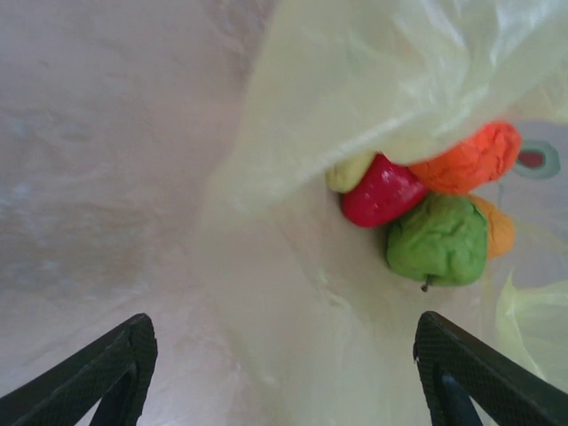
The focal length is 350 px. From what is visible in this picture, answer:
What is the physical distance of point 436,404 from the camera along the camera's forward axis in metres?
0.084

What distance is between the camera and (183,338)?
0.559 ft

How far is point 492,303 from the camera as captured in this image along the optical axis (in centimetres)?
38.9

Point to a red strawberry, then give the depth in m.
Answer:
(383, 192), 0.240 m

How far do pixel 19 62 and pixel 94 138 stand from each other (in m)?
0.041

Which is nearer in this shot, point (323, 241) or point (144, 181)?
point (144, 181)

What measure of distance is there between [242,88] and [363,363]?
0.206m

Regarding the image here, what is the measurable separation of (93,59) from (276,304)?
0.531 feet

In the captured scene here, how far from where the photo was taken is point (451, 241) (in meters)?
0.235

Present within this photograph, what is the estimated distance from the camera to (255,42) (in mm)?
229

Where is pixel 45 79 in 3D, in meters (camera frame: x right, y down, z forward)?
(-0.104, -0.058, 0.152)

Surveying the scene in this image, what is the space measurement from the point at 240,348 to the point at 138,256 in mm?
74

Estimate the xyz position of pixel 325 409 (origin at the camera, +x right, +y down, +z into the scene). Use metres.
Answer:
(0.029, 0.127, 0.219)

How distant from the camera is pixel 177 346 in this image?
0.168m

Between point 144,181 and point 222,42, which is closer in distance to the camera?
point 144,181

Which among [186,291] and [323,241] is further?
[323,241]

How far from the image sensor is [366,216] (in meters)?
0.248

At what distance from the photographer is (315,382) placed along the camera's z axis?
0.217m
